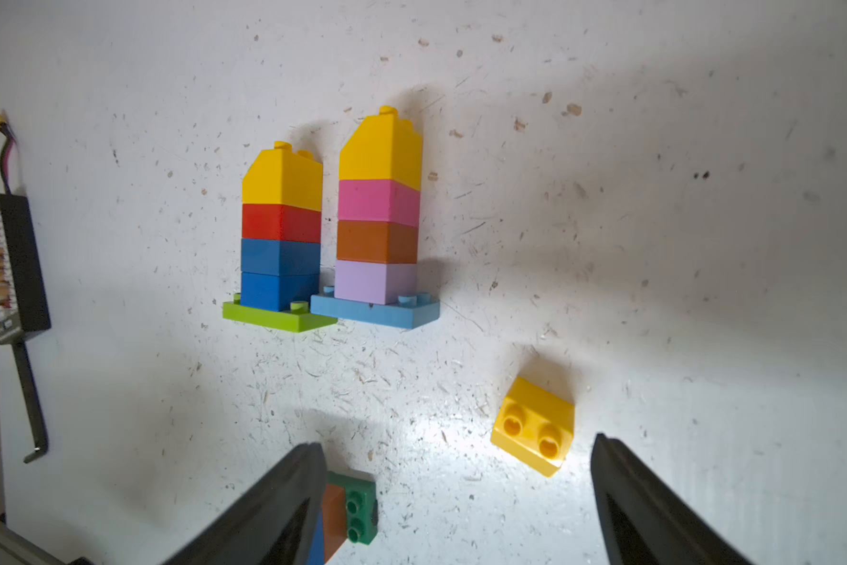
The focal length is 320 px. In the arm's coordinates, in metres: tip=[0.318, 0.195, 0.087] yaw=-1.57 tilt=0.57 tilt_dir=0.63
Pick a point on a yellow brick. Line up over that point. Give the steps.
Yellow brick: at (535, 421)
Spot straight below the gripper: (507, 382)
Gap right in the image ≈ 0.017 m
Gap up in the image ≈ -0.008 m
Image right, in the arm's axes = (cos(yaw), sin(yaw)) = (cos(-1.57), sin(-1.57)) = (0.001, -1.000)
Image up, in the arm's axes = (-sin(yaw), cos(yaw)) = (1.000, 0.001)
Move = gap right * image right + gap up * image up = 0.017 * (0.001, -1.000) + (-0.008) * (1.000, 0.001) = (-0.008, -0.017) m
Goal = tip + move = (0.318, 0.195) + (-0.008, -0.017) = (0.310, 0.178) m
Distance to move = sqrt((-0.008)^2 + (-0.017)^2) = 0.019 m
Lined up before moving (within 0.02 m)? 0.019 < 0.02, so yes
